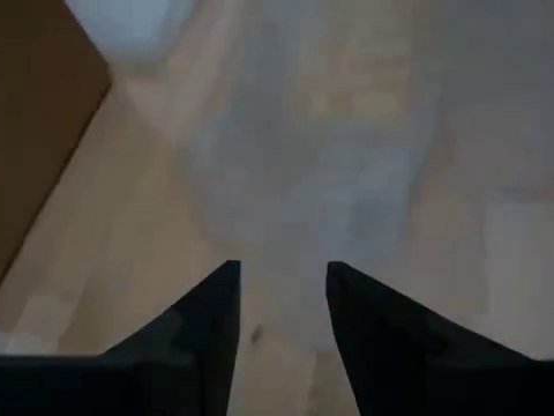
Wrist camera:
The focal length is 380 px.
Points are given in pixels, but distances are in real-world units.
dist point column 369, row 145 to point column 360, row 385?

23.6 cm

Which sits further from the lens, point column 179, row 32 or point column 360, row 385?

Point column 179, row 32

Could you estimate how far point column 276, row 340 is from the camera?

23.2 cm

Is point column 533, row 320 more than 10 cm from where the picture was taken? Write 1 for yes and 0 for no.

1

